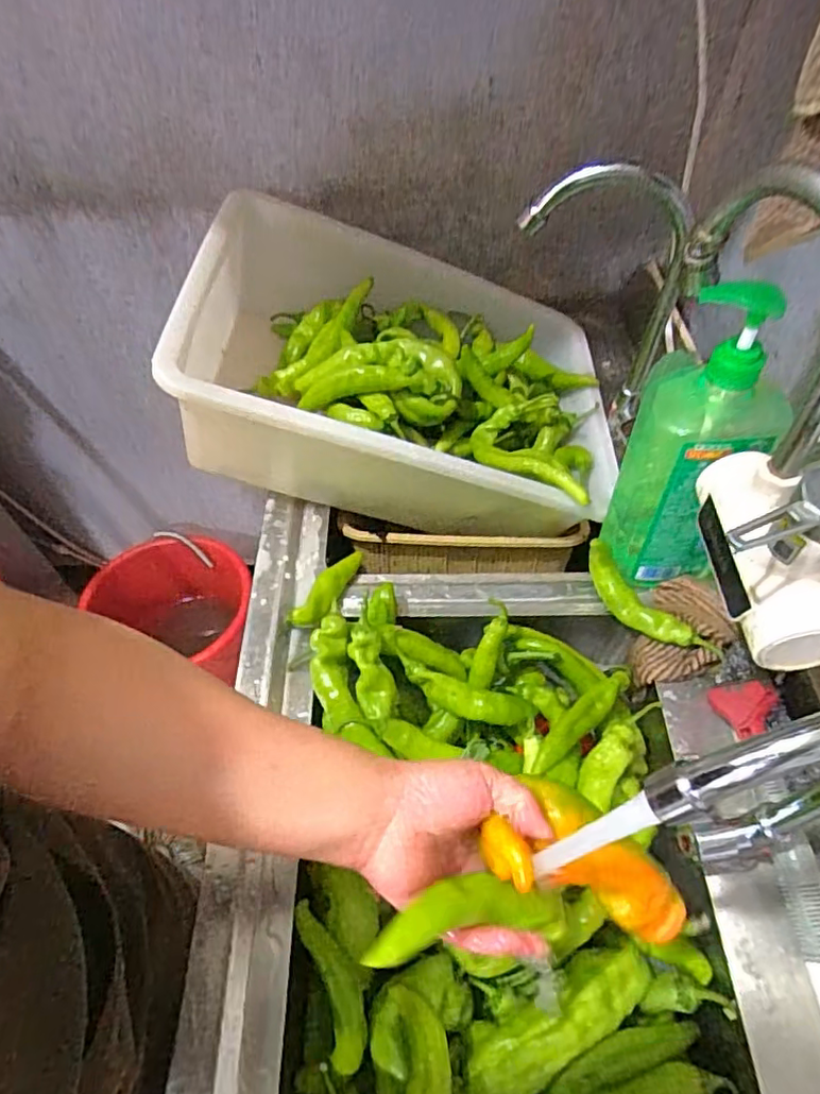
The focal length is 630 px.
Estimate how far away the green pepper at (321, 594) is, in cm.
61.2
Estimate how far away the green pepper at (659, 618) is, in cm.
57.9
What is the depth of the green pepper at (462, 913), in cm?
34.3
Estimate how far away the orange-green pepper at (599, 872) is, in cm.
37.7
